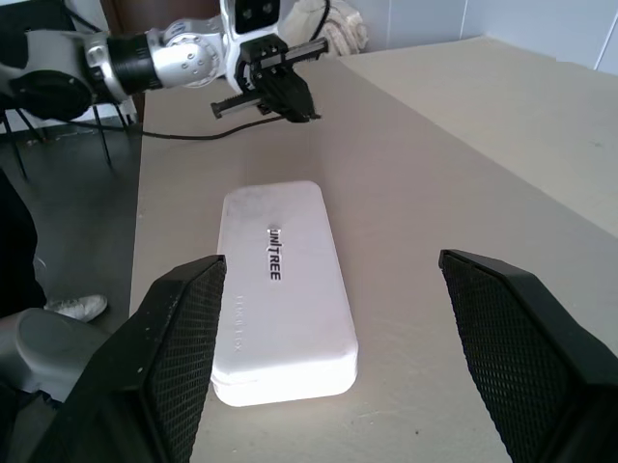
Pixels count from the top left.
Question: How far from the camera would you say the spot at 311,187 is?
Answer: 0.34m.

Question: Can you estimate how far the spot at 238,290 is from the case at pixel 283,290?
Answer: 0.03m.

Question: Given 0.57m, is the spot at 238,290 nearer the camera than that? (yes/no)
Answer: Yes.

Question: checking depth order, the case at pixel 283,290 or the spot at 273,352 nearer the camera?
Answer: The spot at 273,352.

